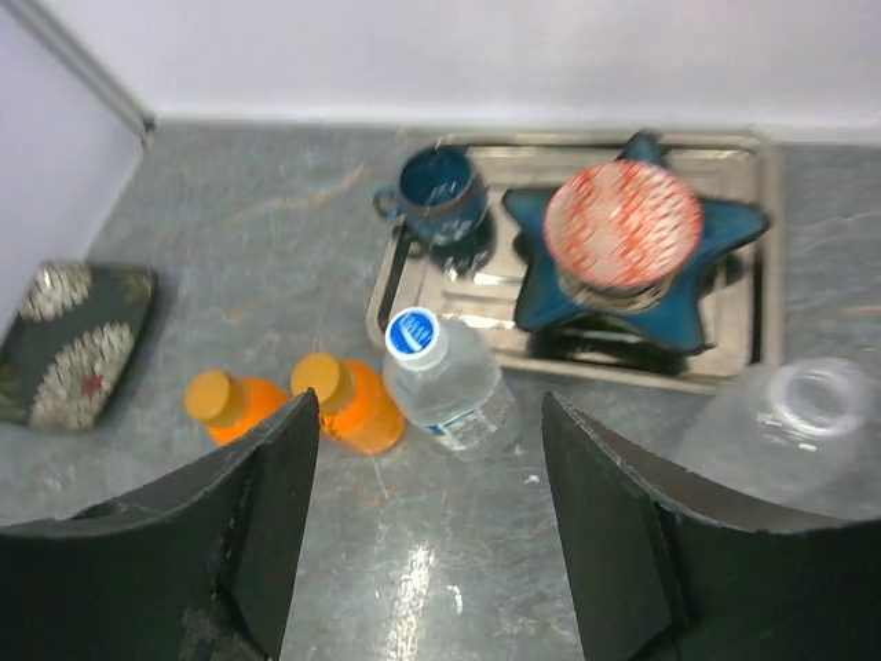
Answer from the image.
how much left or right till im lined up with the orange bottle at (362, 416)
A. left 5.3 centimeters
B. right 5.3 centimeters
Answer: A. left 5.3 centimeters
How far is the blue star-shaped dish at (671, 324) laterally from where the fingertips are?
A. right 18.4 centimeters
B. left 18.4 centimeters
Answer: A. right 18.4 centimeters
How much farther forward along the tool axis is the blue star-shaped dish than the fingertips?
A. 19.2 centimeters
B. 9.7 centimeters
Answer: A. 19.2 centimeters
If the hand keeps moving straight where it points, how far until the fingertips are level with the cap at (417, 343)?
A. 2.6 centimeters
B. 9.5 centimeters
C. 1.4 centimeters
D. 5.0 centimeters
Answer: B. 9.5 centimeters
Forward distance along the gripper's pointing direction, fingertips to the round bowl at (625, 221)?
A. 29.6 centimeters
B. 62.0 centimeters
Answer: A. 29.6 centimeters
